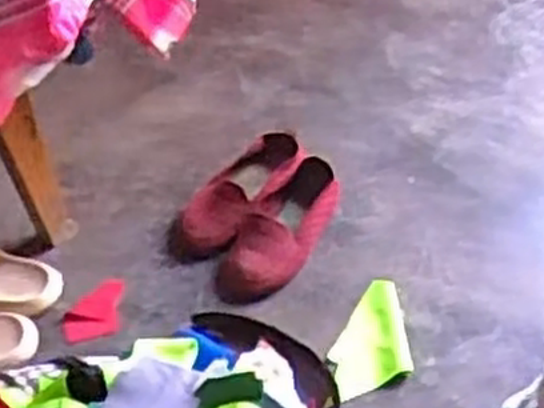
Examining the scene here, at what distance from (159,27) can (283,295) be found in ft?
1.152

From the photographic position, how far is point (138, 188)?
131.2 centimetres

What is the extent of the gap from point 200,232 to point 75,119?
0.273 meters

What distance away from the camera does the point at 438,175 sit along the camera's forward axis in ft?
4.249

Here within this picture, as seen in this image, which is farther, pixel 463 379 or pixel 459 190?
pixel 459 190

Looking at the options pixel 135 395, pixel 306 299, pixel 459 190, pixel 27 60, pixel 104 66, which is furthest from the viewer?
pixel 104 66

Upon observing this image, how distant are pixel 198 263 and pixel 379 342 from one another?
25.9cm

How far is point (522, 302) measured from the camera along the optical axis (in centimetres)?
114.5

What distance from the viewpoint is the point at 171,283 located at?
3.906 ft

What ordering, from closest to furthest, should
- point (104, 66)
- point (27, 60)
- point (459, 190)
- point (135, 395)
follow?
point (27, 60) → point (135, 395) → point (459, 190) → point (104, 66)

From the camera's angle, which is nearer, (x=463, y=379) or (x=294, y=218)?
(x=463, y=379)

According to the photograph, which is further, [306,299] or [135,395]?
[306,299]

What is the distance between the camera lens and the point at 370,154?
4.330 feet

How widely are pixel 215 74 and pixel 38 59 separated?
59.3 centimetres

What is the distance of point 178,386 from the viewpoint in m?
0.999

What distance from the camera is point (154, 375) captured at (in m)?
1.012

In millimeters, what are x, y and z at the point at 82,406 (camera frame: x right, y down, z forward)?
(-195, 209, 995)

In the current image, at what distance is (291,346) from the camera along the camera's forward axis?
1.100 meters

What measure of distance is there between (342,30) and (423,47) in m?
0.135

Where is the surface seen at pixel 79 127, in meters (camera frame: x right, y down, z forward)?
(-0.263, -0.104, 1.359)

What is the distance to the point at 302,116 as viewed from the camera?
1.437 m

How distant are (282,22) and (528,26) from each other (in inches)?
15.50

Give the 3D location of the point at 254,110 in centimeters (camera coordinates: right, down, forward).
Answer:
(-2.5, -13.9, 143.9)
